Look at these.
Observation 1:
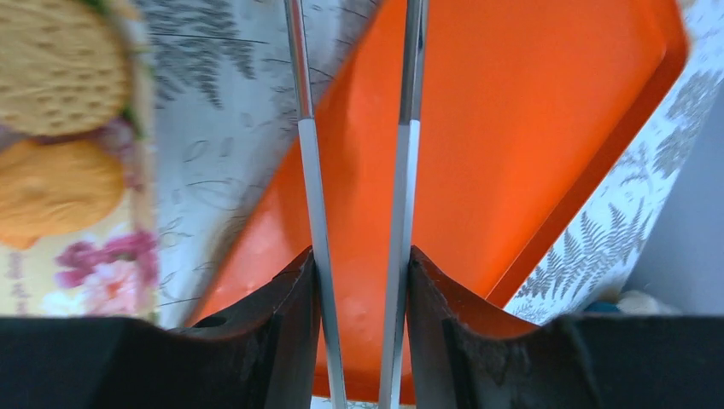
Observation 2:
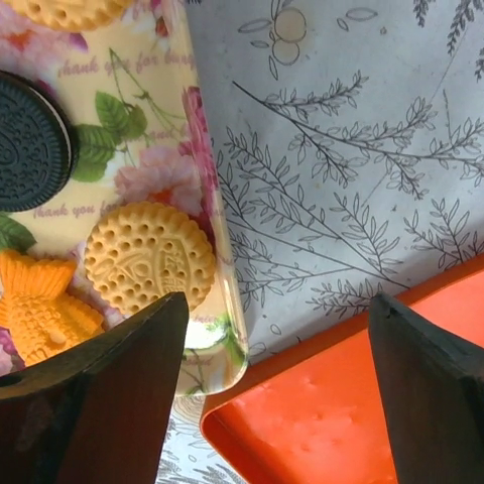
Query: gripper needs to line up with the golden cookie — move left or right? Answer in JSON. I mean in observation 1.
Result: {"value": "left"}
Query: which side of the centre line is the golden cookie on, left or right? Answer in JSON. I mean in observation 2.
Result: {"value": "left"}
